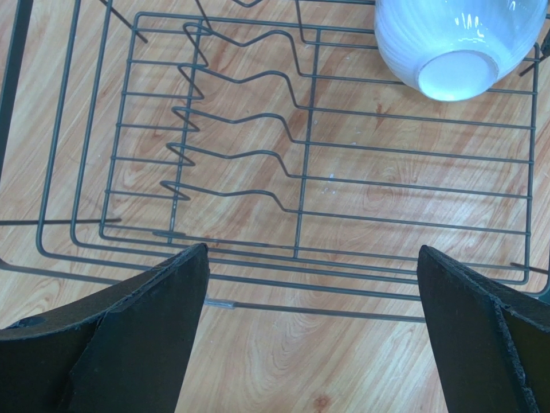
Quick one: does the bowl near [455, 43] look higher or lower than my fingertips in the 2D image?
higher

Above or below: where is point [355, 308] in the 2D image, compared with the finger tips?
below

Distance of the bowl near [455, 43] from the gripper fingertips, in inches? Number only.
7.1

